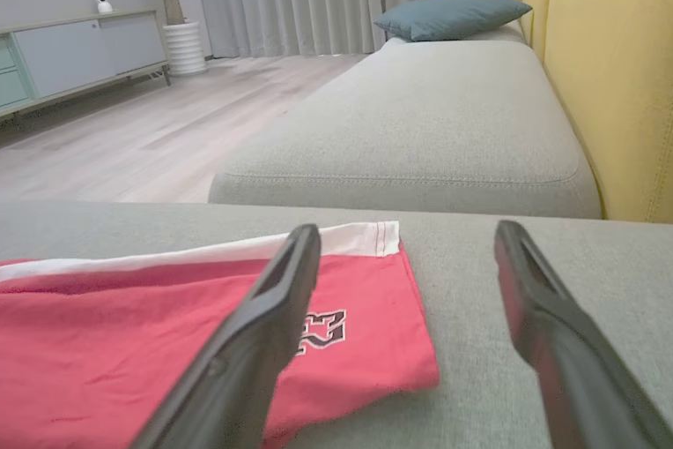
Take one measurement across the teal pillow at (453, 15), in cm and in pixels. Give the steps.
Real size: about 53.3 cm
Opposite edges: (385, 30), (521, 1)
Size in pixels = sqrt((521 - 385)^2 + (30 - 1)^2) = 139 px
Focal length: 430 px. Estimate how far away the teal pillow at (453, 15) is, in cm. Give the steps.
Depth = focal length * real size / size in pixels = 430 * 53.3 / 139 = 164.9 cm
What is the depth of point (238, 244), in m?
0.29
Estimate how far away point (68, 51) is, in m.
2.25
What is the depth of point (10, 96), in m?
1.98
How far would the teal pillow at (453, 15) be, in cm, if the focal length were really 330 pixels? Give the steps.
Depth = focal length * real size / size in pixels = 330 * 53.3 / 139 = 126.5 cm
